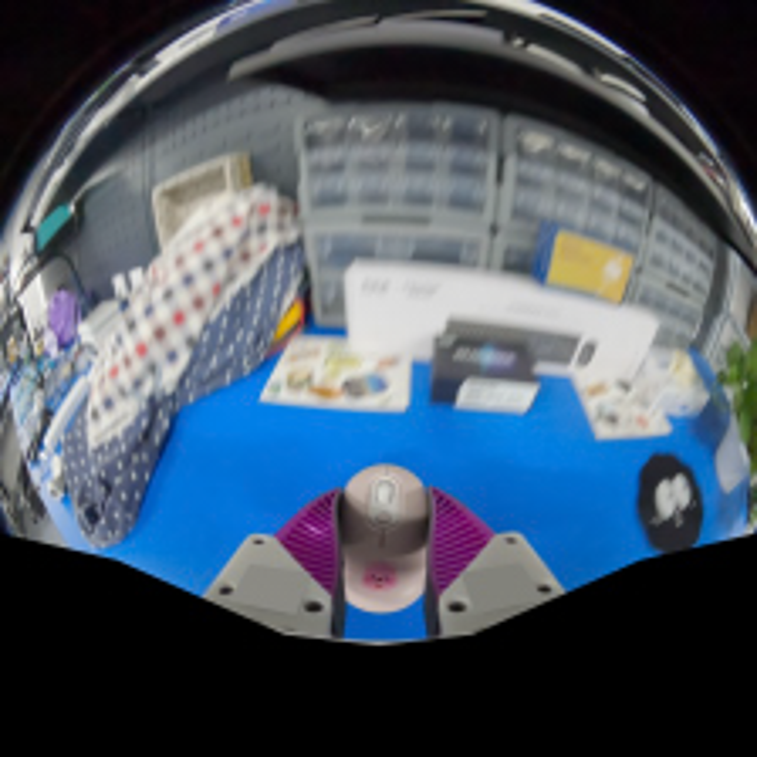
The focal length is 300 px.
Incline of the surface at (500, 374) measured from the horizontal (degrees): 6
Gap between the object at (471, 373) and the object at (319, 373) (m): 0.032
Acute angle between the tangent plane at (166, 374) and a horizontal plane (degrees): 74
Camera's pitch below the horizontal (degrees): 42
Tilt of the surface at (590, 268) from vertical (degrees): 1
